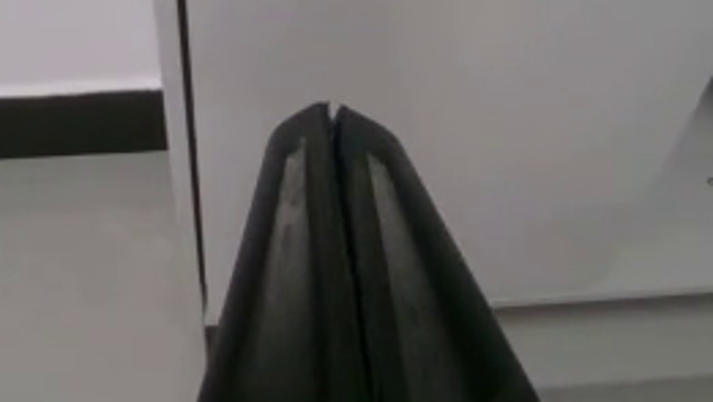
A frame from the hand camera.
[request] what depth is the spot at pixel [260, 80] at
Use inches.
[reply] 14.1 inches
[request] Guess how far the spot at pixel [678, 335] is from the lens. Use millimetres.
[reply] 674 millimetres
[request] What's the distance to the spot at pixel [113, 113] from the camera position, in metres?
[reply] 0.676 metres
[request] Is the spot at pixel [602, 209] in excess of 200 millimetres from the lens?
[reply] yes
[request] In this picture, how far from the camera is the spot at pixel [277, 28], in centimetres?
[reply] 33.8 centimetres
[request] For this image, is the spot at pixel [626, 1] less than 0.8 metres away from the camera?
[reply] yes
